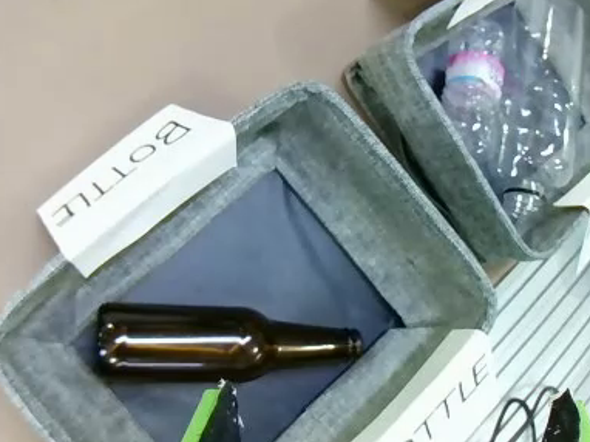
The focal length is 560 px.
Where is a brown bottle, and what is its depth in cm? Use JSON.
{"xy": [156, 342], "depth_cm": 35.6}
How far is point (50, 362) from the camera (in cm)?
35.0
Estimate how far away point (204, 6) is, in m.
0.43
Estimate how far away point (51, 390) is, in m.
0.34
